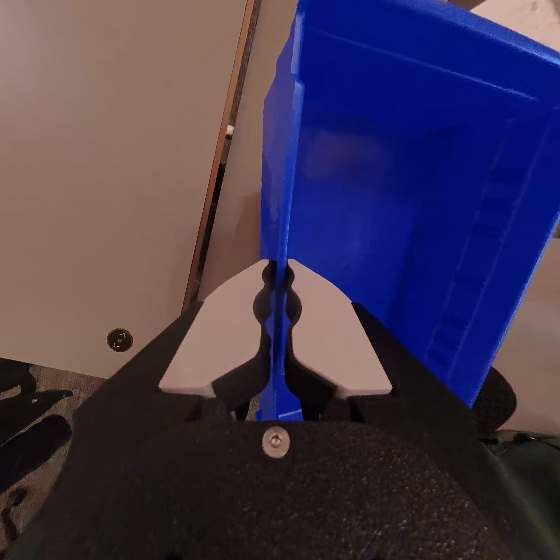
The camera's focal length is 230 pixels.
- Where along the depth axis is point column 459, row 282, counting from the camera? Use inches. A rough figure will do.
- That's 9 in.
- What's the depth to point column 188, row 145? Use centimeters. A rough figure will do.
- I'd estimate 31 cm.
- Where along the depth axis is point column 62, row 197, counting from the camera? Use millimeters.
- Depth: 311 mm.
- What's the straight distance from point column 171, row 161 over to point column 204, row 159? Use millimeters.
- Approximately 44 mm.
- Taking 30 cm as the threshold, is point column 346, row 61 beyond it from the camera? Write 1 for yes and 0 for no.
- 0
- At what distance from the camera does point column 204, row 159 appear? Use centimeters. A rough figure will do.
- Estimated at 31 cm.
